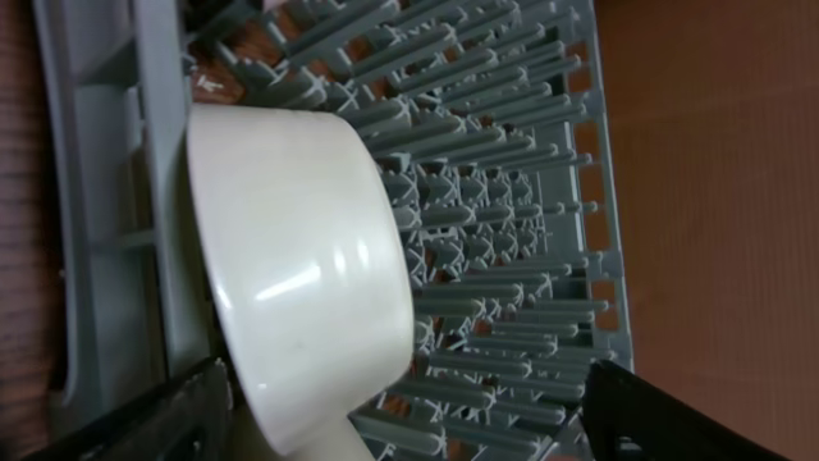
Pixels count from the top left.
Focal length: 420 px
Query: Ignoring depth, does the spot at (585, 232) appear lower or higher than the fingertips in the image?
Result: Higher
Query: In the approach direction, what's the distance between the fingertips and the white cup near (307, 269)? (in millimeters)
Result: 19 mm
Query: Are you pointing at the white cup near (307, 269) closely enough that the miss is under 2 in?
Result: Yes
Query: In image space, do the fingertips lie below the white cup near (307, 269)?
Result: Yes
